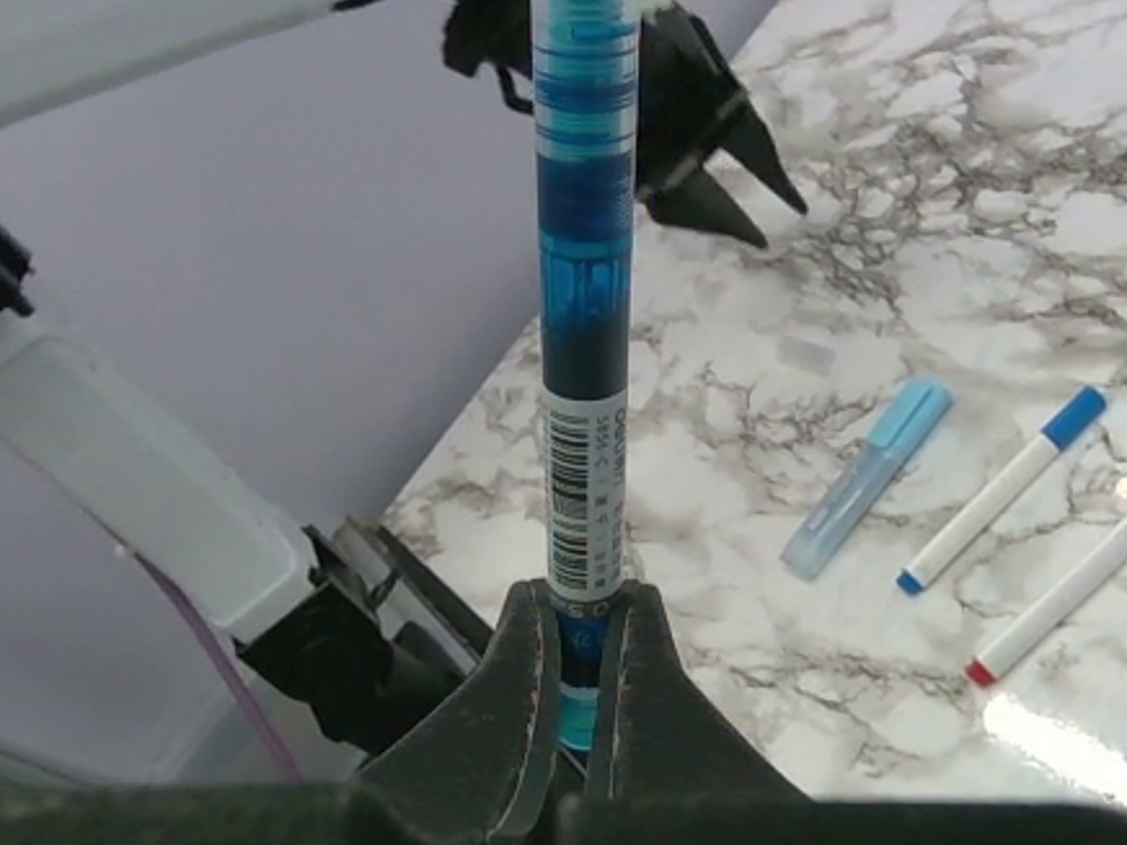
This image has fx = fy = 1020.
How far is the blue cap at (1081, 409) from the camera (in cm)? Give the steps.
Actual size ≈ 3.1 cm
Edges: (1051, 441), (1100, 391)
Size in the image = √((1100 - 1051)² + (441 - 391)²) = 70 px
Distance = focal length × actual size / size in the image = 1020 × 3.1 / 70 = 45.2 cm
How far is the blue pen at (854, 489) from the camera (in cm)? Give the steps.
Actual size ≈ 11.7 cm
Edges: (793, 569), (937, 383)
Size in the image = √((937 - 793)² + (569 - 383)²) = 235 px
Distance = focal length × actual size / size in the image = 1020 × 11.7 / 235 = 50.8 cm
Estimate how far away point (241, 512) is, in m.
0.502
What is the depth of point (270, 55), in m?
0.728
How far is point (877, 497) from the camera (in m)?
0.506
